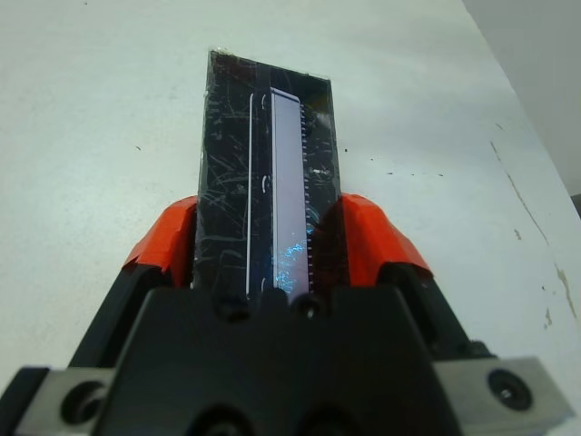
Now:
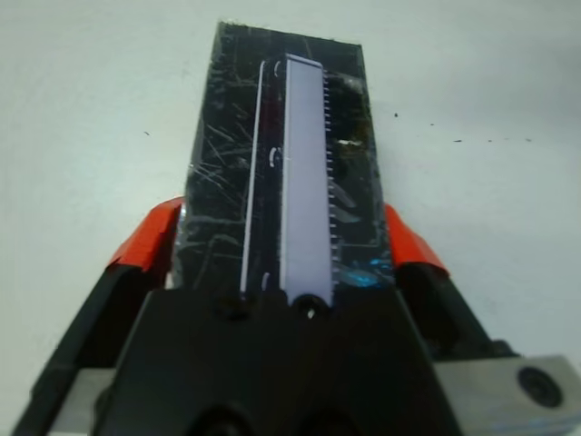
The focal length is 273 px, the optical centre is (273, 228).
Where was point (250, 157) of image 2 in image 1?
[246, 184]
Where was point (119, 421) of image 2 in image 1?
on the gripper
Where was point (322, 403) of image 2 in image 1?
on the gripper
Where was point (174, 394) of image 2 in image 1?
on the gripper
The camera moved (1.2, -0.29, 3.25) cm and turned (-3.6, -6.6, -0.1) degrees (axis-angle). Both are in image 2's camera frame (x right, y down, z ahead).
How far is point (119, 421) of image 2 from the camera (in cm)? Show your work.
Same point in image 1: it moves with the camera, so can't triangulate
Depth ≈ 4.4 cm
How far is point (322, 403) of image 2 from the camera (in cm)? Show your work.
Same point in image 1: it moves with the camera, so can't triangulate
Depth ≈ 4.5 cm
